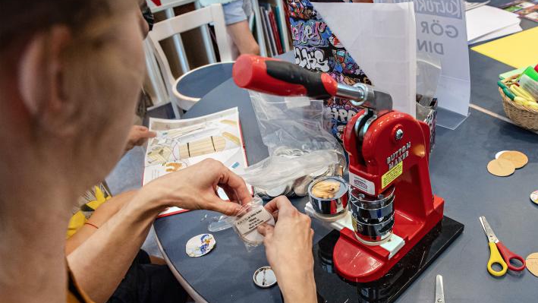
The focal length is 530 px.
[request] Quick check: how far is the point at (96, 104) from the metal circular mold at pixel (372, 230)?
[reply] 51.1 centimeters
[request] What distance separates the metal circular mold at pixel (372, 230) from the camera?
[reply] 90.6 centimeters
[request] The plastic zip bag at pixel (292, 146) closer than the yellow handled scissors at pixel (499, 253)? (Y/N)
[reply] N
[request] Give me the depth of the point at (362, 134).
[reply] 84.4 centimeters
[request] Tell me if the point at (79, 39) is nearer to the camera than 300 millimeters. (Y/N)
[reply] N
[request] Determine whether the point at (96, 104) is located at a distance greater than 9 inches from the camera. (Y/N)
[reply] Y
